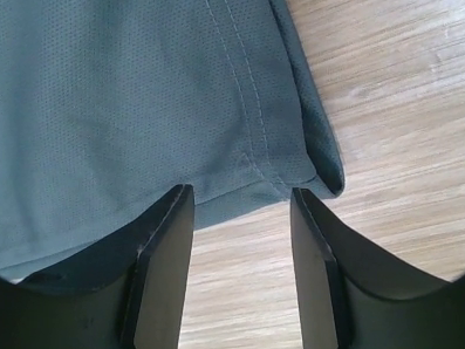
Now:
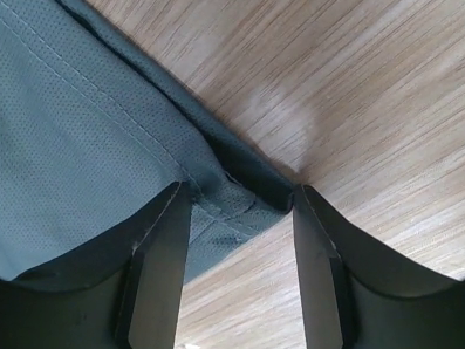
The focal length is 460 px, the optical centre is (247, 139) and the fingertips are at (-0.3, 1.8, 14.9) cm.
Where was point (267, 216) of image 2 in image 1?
[320, 191]
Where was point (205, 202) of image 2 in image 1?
[266, 163]
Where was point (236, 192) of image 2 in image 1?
[301, 163]
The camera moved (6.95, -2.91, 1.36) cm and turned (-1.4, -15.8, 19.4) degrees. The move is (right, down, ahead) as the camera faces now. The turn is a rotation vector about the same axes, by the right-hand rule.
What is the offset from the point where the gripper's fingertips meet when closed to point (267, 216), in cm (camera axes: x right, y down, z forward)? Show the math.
In image 1: (320, 191)
Lens distortion: small
With the camera's turn undone = (320, 191) rotated by (1.4, 15.8, -19.4) degrees = (470, 132)
Parallax in x = 470 - 267 = 203 px
Pixels from centre = 470 - 247 = 223 px
Depth = (focal length × move right - pixels from centre × move ahead) / parallax = (460 × 6.95 - 223 × 1.36) / 203 = (3197 - 303.28) / 203 = 2893.72 / 203 = 14.3 cm
Right of the camera = (x - centre x) × depth / focal length = (267 - 247) × 14.3 / 460 = 0.6 cm
Down from the camera = (y - centre y) × depth / focal length = (216 - 139) × 14.3 / 460 = 2.4 cm
From the fingertips = (right, down, depth) - fingertips = (0.6, 2.4, 14.3) - (-0.3, 1.8, 14.9) = (0.9, 0.6, -0.6) cm
If I closed now, would that point be between the fingertips? yes
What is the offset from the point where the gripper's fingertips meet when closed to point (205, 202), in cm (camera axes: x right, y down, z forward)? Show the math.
In image 1: (266, 163)
Lens distortion: small
With the camera's turn undone = (266, 163) rotated by (1.4, 15.8, -19.4) degrees = (401, 123)
Parallax in x = 401 - 205 = 196 px
Pixels from centre = 401 - 247 = 154 px
Depth = (focal length × move right - pixels from centre × move ahead) / parallax = (460 × 6.95 - 154 × 1.36) / 196 = (3197 - 209.44) / 196 = 2987.56 / 196 = 15.2 cm
Right of the camera = (x - centre x) × depth / focal length = (205 - 247) × 15.2 / 460 = -1.4 cm
Down from the camera = (y - centre y) × depth / focal length = (202 - 139) × 15.2 / 460 = 2.1 cm
From the fingertips = (right, down, depth) - fingertips = (-1.4, 2.1, 15.2) - (-0.3, 1.8, 14.9) = (-1.1, 0.3, 0.3) cm
If I closed now, would that point be between the fingertips? yes
